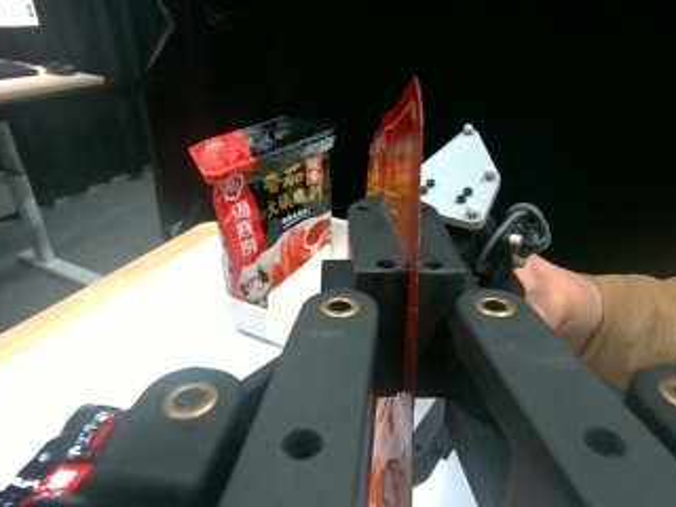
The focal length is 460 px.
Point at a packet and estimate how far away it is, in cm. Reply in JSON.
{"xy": [265, 163], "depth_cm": 43.4}
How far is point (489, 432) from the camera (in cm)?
6.9
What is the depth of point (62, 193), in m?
2.193
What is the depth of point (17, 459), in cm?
35.9
